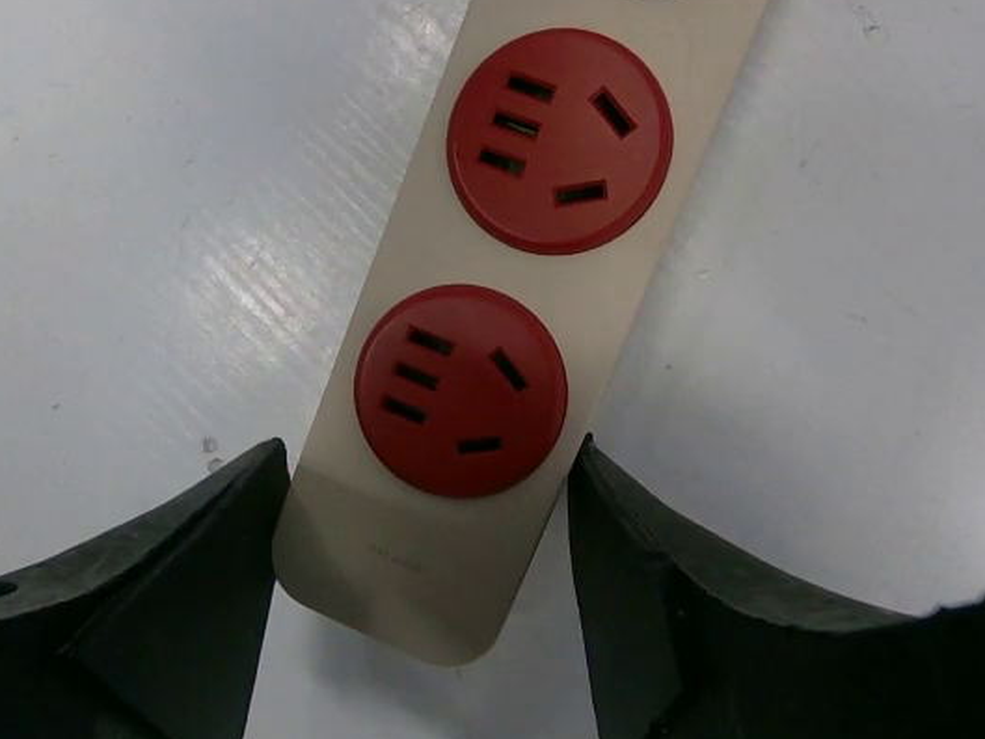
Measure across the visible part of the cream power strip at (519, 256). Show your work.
Actual size ≈ 4.5 cm
Edges: (397, 205), (637, 306)
Size in pixels = sqrt((637 - 397)^2 + (306 - 205)^2) = 260 px
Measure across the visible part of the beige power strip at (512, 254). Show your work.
Actual size ≈ 4.5 cm
Edges: (395, 205), (637, 306)
Size in pixels = sqrt((637 - 395)^2 + (306 - 205)^2) = 262 px
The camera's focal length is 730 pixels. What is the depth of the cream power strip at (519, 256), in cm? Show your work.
Distance from the camera = focal length * actual size / size in pixels = 730 * 4.5 / 260 = 12.6 cm
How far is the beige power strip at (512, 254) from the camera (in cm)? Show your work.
Distance from the camera = focal length * actual size / size in pixels = 730 * 4.5 / 262 = 12.5 cm
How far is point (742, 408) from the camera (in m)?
0.14
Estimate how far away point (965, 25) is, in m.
0.13
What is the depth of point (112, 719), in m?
0.08
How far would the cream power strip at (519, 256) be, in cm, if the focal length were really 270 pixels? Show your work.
Distance from the camera = focal length * actual size / size in pixels = 270 * 4.5 / 260 = 4.7 cm
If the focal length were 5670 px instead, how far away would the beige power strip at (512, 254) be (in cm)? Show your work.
Distance from the camera = focal length * actual size / size in pixels = 5670 * 4.5 / 262 = 97.4 cm
